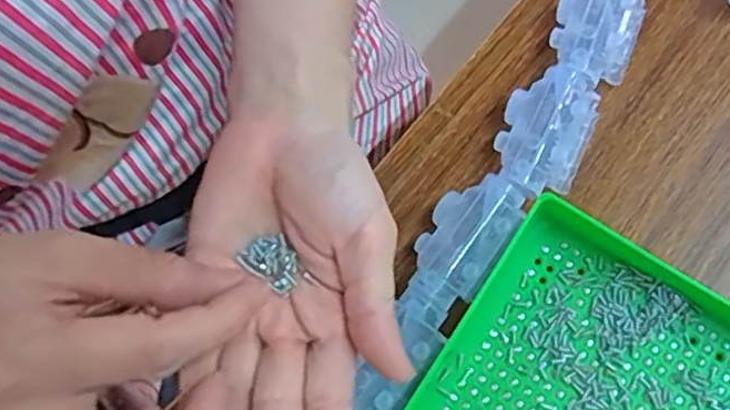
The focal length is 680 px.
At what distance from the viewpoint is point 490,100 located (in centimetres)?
37.6

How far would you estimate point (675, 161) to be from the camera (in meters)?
0.343

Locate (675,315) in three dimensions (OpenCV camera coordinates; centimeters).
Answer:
(15.0, 5.4, 31.0)

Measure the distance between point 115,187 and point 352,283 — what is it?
0.541 ft

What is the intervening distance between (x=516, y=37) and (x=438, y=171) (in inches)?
3.64

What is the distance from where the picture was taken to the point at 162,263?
0.871ft

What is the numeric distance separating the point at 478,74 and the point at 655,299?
0.159 meters

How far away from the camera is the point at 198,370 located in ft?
0.943

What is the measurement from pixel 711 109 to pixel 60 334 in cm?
31.6

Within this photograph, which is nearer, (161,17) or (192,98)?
(161,17)

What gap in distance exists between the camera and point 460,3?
1.609 metres

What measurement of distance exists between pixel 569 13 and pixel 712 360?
0.650 ft

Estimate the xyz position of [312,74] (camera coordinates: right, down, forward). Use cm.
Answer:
(-2.1, -5.7, 30.0)

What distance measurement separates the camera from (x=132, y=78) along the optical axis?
1.044 ft

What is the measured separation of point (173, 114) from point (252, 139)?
99 mm

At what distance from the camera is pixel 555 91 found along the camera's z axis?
345 millimetres

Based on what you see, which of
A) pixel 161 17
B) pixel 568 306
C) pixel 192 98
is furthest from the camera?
pixel 192 98

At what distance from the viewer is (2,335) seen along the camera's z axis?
0.230m

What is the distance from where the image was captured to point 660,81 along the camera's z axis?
14.01 inches

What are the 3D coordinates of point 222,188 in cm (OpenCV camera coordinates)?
(-5.5, -0.7, 29.5)

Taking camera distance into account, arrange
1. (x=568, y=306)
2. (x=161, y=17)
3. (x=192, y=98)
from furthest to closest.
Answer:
(x=192, y=98) → (x=568, y=306) → (x=161, y=17)
